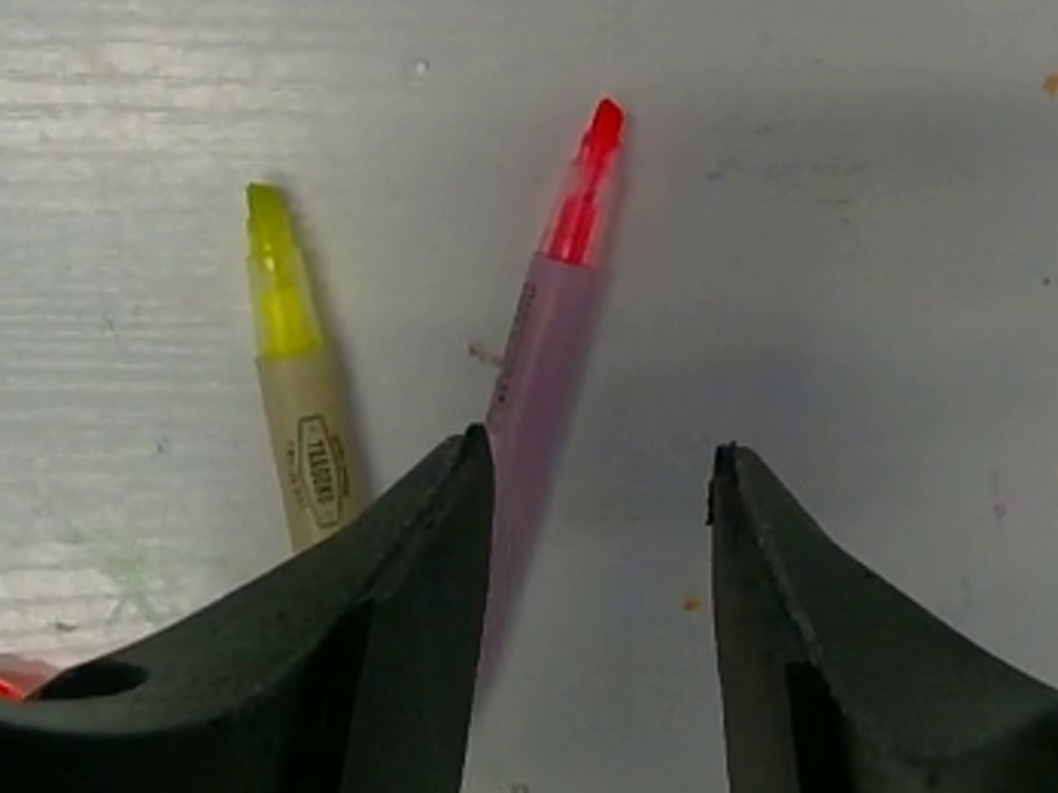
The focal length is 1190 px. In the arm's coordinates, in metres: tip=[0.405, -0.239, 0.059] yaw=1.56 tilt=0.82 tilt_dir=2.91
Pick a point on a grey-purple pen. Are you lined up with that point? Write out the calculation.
Grey-purple pen: at (536, 393)
Where the gripper would land if lowered vertically: (550, 411)
Offset right in the image ≈ -0.003 m
Offset up in the image ≈ 0.003 m
Image right, in the arm's axes = (cos(yaw), sin(yaw)) = (cos(1.56), sin(1.56)) = (0.011, 1.000)
Image up, in the arm's axes = (-sin(yaw), cos(yaw)) = (-1.000, 0.011)
Move = offset right × image right + offset up × image up = -0.003 × (0.011, 1.000) + 0.003 × (-1.000, 0.011) = (-0.003, -0.003) m
New position = tip + move = (0.405, -0.239) + (-0.003, -0.003) = (0.402, -0.242) m
Length of the move = √((-0.003)² + (-0.003)²) = 0.004 m
Lined up (within 0.02 m)? 0.004 < 0.02, so yes
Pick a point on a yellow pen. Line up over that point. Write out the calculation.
Yellow pen: at (299, 366)
Where the gripper would land if lowered vertically: (550, 411)
Offset right in the image ≈ -0.039 m
Offset up in the image ≈ 0.008 m
Image right, in the arm's axes = (cos(yaw), sin(yaw)) = (cos(1.56), sin(1.56)) = (0.011, 1.000)
Image up, in the arm's axes = (-sin(yaw), cos(yaw)) = (-1.000, 0.011)
Move = offset right × image right + offset up × image up = -0.039 × (0.011, 1.000) + 0.008 × (-1.000, 0.011) = (-0.008, -0.039) m
New position = tip + move = (0.405, -0.239) + (-0.008, -0.039) = (0.397, -0.278) m
Length of the move = √((-0.008)² + (-0.039)²) = 0.040 m
Lined up before moving (within 0.02 m)? 0.040 ≥ 0.02, so no
